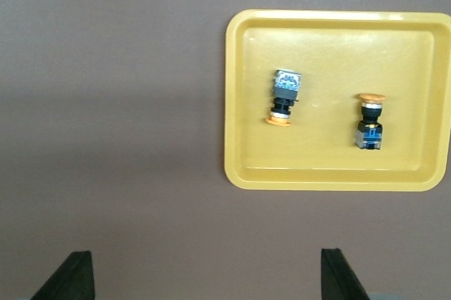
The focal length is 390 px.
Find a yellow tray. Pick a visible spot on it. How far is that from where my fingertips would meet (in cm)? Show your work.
Where the fingertips would meet: pixel (207, 256), depth ≈ 16.4 cm
Yellow tray: pixel (401, 56), depth ≈ 57.6 cm
Forward = object depth − fingertip depth = 57.6 − 16.4 = 41.2 cm
Right of the fingertips ≈ 26.2 cm
Down from the fingertips ≈ -14.8 cm
Distance = √(forward² + right² + down²) = √(41.2² + 26.2² + (-14.8)²) = 51.0 cm
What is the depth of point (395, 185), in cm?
58.9
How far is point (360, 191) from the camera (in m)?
0.61
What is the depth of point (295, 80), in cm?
55.9
